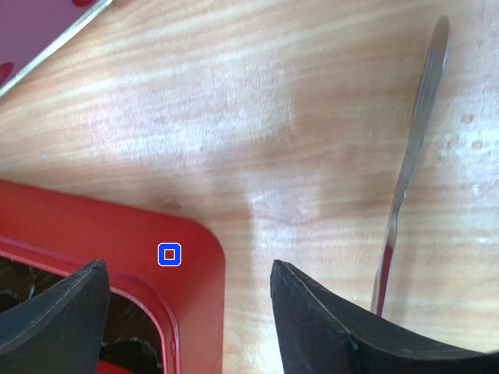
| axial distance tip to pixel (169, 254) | 0.7 inches. |
